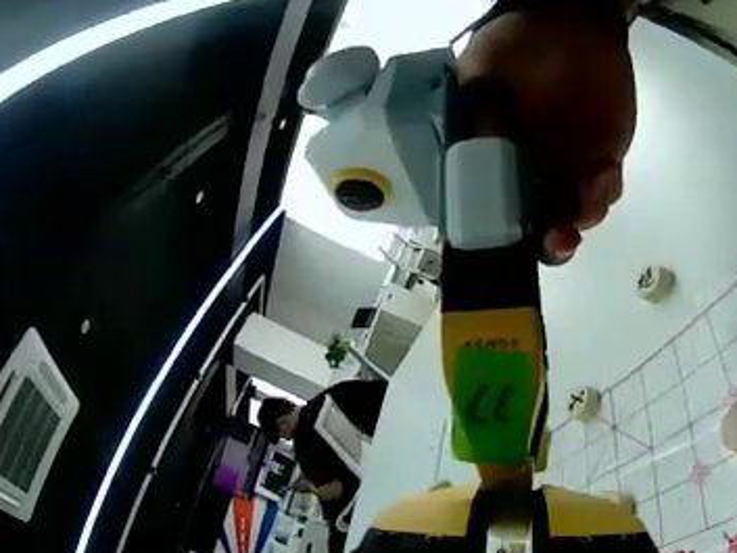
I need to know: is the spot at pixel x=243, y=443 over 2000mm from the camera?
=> Yes.
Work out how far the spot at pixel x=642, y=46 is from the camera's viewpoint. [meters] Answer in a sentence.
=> The spot at pixel x=642, y=46 has a depth from the camera of 0.449m.
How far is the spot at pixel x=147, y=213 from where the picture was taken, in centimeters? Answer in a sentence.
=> The spot at pixel x=147, y=213 is at a depth of 322.4cm.
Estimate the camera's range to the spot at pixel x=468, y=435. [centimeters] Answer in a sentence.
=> Relative to the camera, the spot at pixel x=468, y=435 sits at a depth of 10.1cm.
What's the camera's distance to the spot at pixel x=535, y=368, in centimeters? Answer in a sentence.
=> The spot at pixel x=535, y=368 sits 9.9cm from the camera.
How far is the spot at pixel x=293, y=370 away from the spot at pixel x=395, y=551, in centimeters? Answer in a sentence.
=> The segment joining the spot at pixel x=293, y=370 and the spot at pixel x=395, y=551 has a length of 624.2cm.
